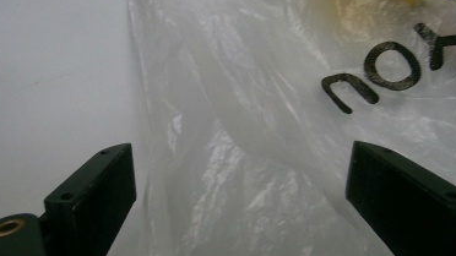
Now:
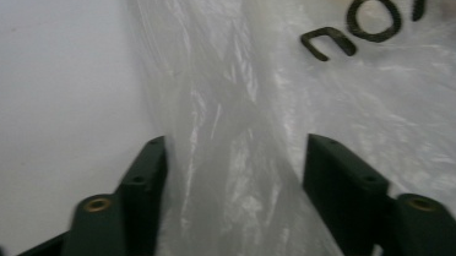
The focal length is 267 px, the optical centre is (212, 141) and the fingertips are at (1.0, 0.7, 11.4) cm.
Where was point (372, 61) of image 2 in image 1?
[394, 112]
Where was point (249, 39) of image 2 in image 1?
[265, 89]
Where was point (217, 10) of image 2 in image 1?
[231, 59]
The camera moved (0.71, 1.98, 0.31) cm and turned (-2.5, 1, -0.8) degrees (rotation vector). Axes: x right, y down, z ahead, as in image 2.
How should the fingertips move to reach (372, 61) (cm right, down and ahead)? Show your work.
Match in image 1: (394, 112)
Lens distortion: small
Without the rotation = (394, 112) rotated by (2.5, -1, 0.8) degrees = (389, 103)
Parallax in y = 103 - 61 = 42 px
Pixels from centre = 103 - 141 = -38 px
Depth = (focal length · move down - pixels from centre · move ahead) / parallax = (267 · 1.98 - (-38) · 0.31) / 42 = (528.66 - (-11.78)) / 42 = 540.44 / 42 = 12.9 cm
Right of the camera = (x - centre x) · depth / focal length = (372 - 212) · 12.9 / 267 = 7.7 cm
Down from the camera = (y - centre y) · depth / focal length = (61 - 141) · 12.9 / 267 = -3.9 cm
Offset = (right, down, depth) - fingertips = (7.7, -3.9, 12.9) - (1.0, 0.7, 11.4) = (6.7, -4.6, 1.5) cm
If I closed now, would that point be between the fingertips? no
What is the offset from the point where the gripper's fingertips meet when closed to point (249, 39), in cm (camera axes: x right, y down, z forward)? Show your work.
Match in image 1: (265, 89)
Lens distortion: small
Without the rotation = (265, 89) rotated by (2.5, -1, 0.8) degrees = (261, 78)
Parallax in y = 78 - 39 = 39 px
Pixels from centre = 78 - 141 = -63 px
Depth = (focal length · move down - pixels from centre · move ahead) / parallax = (267 · 1.98 - (-63) · 0.31) / 39 = (528.66 - (-19.53)) / 39 = 548.19 / 39 = 14.1 cm
Right of the camera = (x - centre x) · depth / focal length = (249 - 212) · 14.1 / 267 = 2.0 cm
Down from the camera = (y - centre y) · depth / focal length = (39 - 141) · 14.1 / 267 = -5.4 cm
Offset = (right, down, depth) - fingertips = (2.0, -5.4, 14.1) - (1.0, 0.7, 11.4) = (1.0, -6.1, 2.7) cm
If I closed now, would that point be between the fingertips? no
